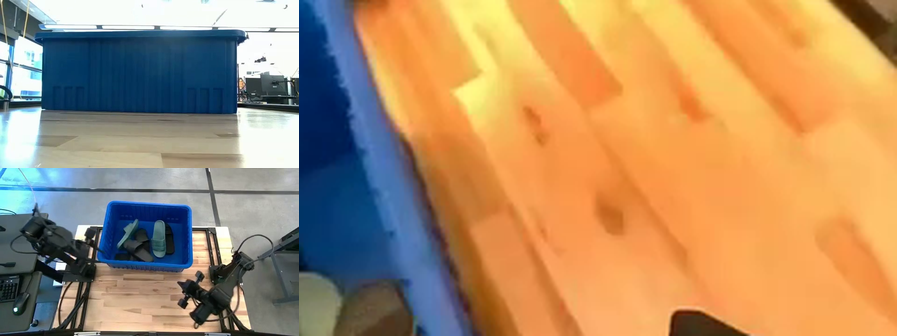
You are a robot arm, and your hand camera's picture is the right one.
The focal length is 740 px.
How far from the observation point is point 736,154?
2.015 feet

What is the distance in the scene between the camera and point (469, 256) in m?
0.613

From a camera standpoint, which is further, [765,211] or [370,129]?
[765,211]

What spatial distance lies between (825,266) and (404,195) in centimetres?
30.6

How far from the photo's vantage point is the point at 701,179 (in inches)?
23.94

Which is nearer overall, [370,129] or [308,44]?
[370,129]

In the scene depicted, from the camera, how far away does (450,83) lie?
71.3 cm

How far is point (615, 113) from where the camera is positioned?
65.6cm

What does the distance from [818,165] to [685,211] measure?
0.105m

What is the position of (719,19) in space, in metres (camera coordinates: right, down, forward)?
(0.104, -0.129, 0.683)

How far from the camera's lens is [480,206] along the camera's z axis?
0.636 m

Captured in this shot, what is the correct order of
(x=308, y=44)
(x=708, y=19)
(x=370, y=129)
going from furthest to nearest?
(x=708, y=19)
(x=308, y=44)
(x=370, y=129)

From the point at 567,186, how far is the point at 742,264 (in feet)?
0.517

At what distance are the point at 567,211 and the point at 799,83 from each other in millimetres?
215

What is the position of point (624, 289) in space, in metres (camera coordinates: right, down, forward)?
(0.019, 0.094, 0.574)

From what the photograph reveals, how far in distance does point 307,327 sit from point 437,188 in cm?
17.4

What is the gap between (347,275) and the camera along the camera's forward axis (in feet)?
1.986

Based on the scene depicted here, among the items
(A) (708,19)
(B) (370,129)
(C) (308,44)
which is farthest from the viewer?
(A) (708,19)

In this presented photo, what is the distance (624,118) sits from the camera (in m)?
0.653

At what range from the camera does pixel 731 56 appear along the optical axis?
0.662m

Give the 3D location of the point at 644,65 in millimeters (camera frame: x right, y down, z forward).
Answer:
(39, -90, 677)

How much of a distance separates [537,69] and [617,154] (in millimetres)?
125
